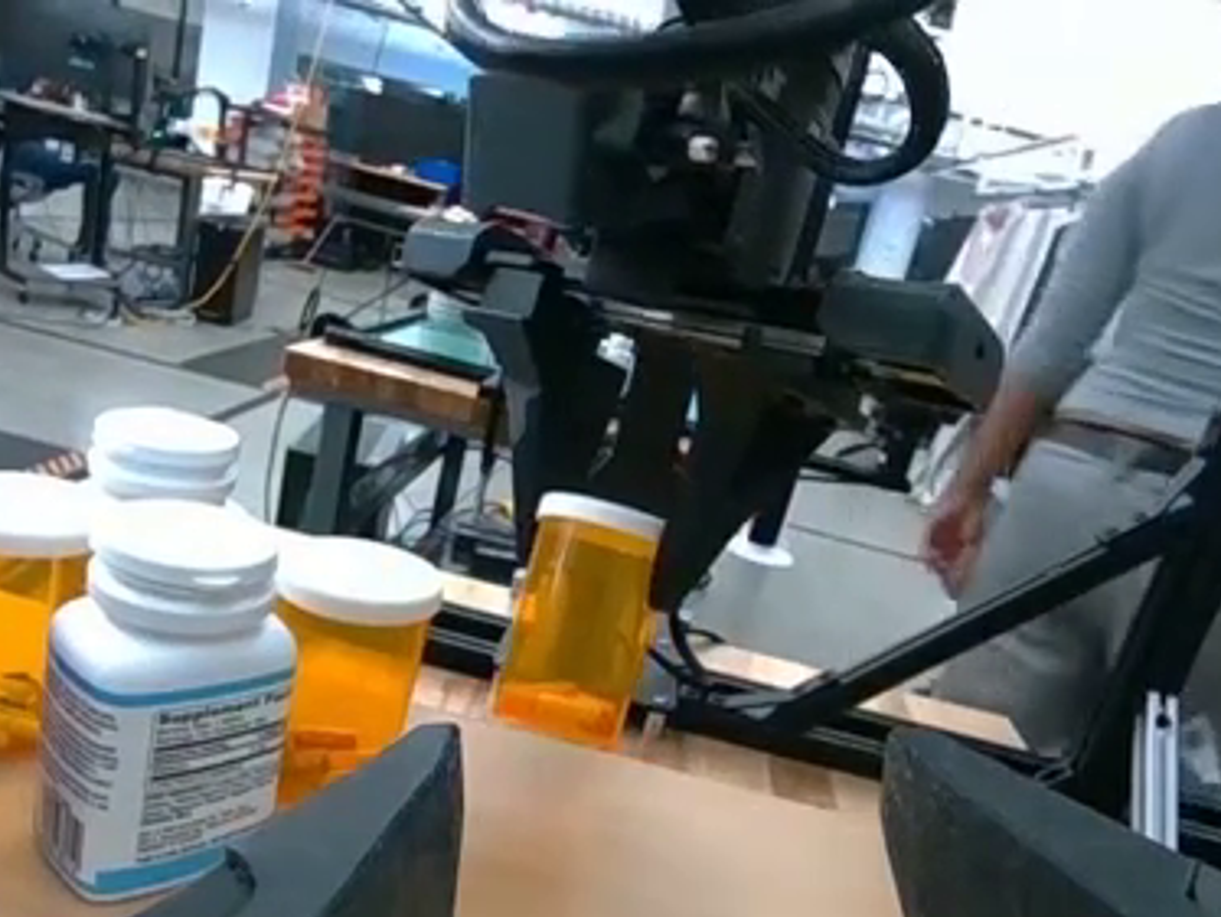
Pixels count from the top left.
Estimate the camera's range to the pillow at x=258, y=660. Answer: I can't see the pillow here.
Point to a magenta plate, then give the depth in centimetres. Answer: I don't see the magenta plate anywhere in the frame.
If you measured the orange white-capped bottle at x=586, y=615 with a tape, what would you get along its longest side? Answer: about 7.0 centimetres
